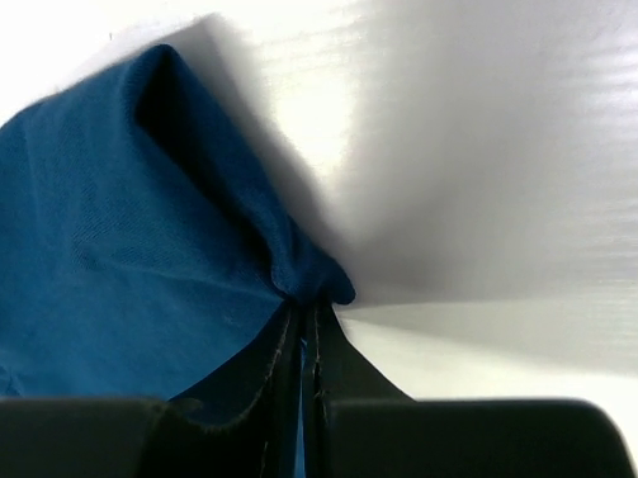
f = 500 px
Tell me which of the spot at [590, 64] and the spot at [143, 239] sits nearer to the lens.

the spot at [590, 64]

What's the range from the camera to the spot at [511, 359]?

5.7 inches

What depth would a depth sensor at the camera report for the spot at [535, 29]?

3.5 inches

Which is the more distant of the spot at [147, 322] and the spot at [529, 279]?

the spot at [147, 322]

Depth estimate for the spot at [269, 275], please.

5.5 inches

